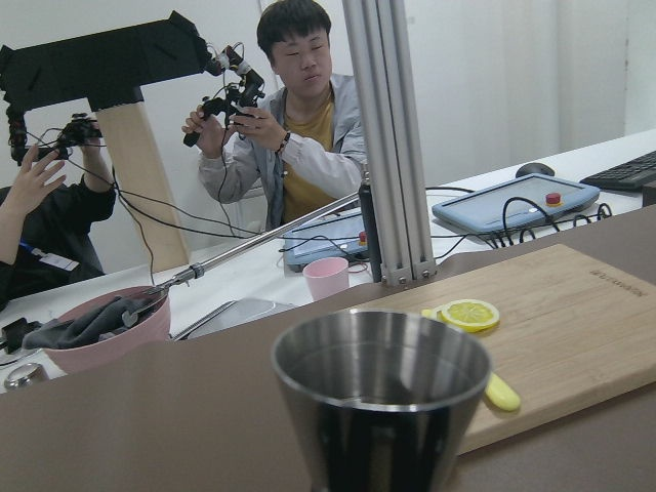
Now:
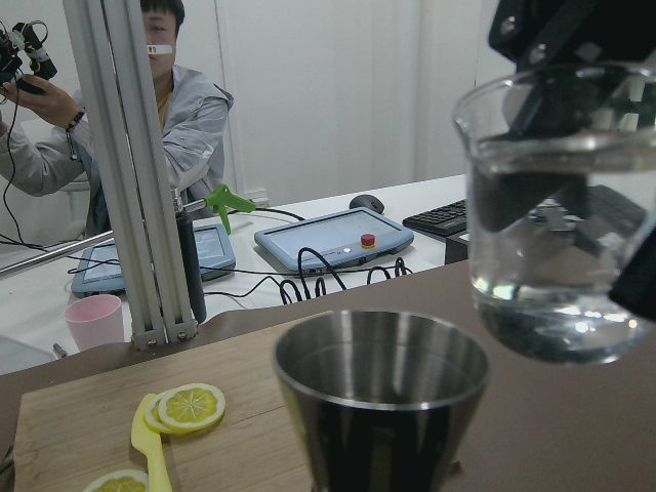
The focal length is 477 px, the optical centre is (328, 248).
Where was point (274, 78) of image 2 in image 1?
hidden
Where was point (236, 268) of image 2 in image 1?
hidden
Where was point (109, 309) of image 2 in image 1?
[339, 266]
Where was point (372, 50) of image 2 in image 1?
[502, 30]
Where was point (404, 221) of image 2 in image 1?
[582, 182]
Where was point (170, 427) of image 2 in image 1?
[460, 327]
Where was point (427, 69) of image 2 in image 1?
[568, 37]
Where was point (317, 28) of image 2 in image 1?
[444, 17]
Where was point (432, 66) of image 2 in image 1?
[572, 33]
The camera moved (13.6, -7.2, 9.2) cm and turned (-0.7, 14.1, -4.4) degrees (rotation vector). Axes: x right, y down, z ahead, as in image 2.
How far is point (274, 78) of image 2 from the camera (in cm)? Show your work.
Same point in image 1: hidden, so can't triangulate
Depth ≈ 245.3 cm
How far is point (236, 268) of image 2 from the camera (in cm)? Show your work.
Same point in image 1: hidden, so can't triangulate
Depth ≈ 96.8 cm
